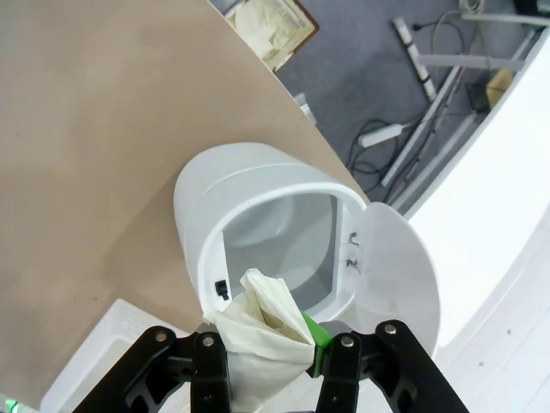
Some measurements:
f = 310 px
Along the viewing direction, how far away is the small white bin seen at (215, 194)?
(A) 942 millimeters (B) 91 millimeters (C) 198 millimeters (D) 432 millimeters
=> C
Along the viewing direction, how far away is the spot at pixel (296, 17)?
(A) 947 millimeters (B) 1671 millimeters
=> A
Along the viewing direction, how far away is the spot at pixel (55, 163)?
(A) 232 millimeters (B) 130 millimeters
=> A
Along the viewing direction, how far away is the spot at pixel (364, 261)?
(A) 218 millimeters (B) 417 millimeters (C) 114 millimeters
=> A
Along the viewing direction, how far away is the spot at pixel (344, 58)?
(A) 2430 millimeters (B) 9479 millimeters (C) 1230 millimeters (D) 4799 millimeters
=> C
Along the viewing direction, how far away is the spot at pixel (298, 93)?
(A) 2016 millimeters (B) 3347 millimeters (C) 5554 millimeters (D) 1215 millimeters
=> D
